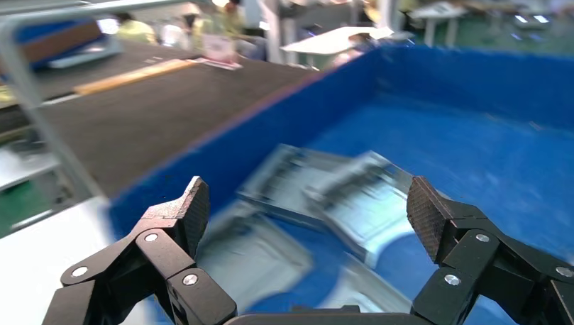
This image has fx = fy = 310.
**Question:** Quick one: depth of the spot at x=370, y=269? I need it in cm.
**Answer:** Maybe 29.3cm.

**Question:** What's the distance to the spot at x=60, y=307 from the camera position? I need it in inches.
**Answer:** Depth: 2.9in.

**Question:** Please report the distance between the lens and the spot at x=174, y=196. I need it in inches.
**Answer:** Depth: 13.5in.

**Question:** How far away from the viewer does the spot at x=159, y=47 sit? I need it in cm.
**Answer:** Somewhere near 159.0cm.

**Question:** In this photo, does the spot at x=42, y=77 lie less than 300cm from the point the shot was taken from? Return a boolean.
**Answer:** true

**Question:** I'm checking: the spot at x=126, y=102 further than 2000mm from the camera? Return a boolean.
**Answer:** false

